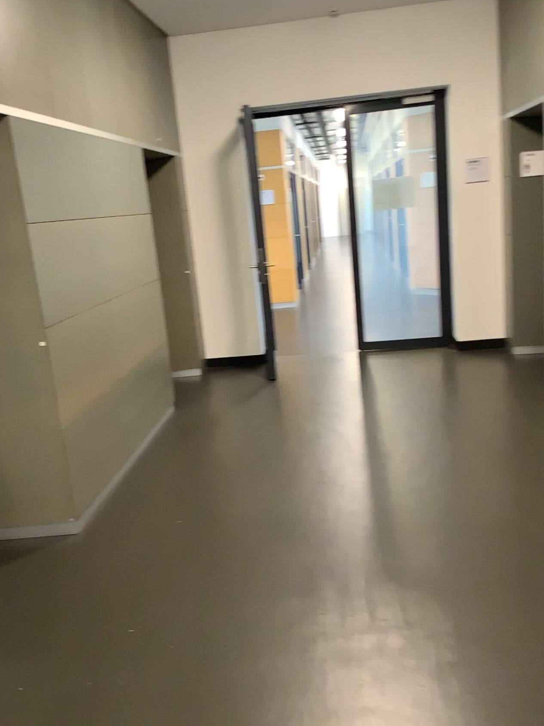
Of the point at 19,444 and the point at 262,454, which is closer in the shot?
the point at 19,444

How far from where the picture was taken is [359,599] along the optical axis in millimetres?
2755

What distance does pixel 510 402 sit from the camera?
16.4 feet

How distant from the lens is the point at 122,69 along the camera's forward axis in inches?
194

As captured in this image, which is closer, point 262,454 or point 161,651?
point 161,651

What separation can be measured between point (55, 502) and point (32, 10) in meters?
2.52

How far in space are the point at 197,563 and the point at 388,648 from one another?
1026 millimetres

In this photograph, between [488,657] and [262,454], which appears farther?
[262,454]

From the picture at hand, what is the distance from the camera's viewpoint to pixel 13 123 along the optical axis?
317cm

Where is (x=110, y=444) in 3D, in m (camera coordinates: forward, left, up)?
(4.23, 0.99, -0.50)

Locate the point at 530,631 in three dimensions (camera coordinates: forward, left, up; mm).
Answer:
(2459, -914, -950)

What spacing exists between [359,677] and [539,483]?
177 cm

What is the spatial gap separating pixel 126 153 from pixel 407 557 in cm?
336

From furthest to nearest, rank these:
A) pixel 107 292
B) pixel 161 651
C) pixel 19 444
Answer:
pixel 107 292 → pixel 19 444 → pixel 161 651

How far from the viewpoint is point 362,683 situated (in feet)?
7.51

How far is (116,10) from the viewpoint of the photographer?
494 centimetres

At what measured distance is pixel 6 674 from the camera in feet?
8.22

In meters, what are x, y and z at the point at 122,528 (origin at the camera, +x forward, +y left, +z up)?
(3.58, 0.77, -0.86)

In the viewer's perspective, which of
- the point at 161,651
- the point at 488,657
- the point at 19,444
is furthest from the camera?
the point at 19,444

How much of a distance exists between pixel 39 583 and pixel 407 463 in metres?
2.11

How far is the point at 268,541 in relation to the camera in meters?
3.29

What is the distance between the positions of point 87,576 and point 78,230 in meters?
1.93

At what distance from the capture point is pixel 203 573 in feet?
10.0
